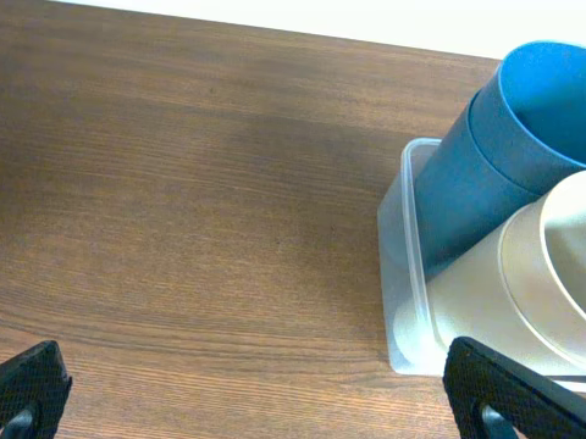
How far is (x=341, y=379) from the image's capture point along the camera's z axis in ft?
1.099

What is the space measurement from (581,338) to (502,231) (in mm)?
60

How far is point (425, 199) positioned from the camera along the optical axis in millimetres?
306

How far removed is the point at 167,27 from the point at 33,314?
1.215 ft

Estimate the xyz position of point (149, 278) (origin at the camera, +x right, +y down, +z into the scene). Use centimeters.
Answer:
(-12.9, 5.3, 34.6)

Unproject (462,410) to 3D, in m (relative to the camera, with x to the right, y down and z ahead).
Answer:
(0.038, 0.043, 0.093)

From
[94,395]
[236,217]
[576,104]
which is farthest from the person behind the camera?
[236,217]

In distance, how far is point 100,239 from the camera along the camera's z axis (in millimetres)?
355

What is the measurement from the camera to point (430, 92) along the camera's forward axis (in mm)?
499

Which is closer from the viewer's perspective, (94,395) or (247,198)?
(94,395)

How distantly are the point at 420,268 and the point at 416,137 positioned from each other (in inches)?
9.09

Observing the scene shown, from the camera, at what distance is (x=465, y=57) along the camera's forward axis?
0.535 meters

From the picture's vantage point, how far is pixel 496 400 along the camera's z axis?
0.263 ft

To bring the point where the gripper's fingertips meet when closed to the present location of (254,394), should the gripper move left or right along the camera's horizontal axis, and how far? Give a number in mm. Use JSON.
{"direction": "left", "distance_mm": 23}

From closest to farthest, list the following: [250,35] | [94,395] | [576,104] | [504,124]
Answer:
[504,124], [576,104], [94,395], [250,35]

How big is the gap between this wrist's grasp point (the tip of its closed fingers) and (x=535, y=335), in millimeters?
159

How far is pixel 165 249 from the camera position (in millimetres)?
360

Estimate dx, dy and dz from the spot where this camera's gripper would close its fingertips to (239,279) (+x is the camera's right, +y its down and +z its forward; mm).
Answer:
(-40, 21, 265)

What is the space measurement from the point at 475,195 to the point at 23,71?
0.480 meters

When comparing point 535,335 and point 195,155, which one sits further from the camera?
point 195,155

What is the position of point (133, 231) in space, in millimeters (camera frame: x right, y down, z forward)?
(-151, 11, 363)

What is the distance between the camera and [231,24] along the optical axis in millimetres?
503

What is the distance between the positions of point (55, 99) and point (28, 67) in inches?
2.42

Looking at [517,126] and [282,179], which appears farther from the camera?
[282,179]

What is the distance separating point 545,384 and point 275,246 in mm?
312

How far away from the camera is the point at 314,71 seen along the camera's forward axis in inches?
19.17

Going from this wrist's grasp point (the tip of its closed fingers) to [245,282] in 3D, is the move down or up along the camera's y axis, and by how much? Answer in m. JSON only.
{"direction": "down", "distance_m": 0.023}
